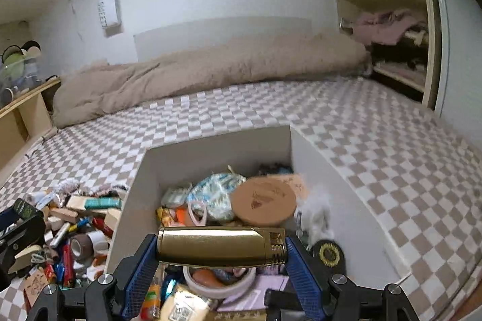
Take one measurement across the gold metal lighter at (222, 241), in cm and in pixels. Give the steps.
Real span ≈ 2.2 cm
Edges: (222, 226), (222, 267)
Apparent span = 267 − 226 = 41 px
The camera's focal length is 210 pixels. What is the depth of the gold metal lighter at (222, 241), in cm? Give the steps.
Distance from the camera = focal length × real span ÷ apparent span = 210 × 2.2 ÷ 41 = 11.3 cm
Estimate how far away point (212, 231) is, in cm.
11.2
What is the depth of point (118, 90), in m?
0.952
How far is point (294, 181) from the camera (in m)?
0.344
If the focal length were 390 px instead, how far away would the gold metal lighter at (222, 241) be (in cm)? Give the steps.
Distance from the camera = focal length × real span ÷ apparent span = 390 × 2.2 ÷ 41 = 20.9 cm
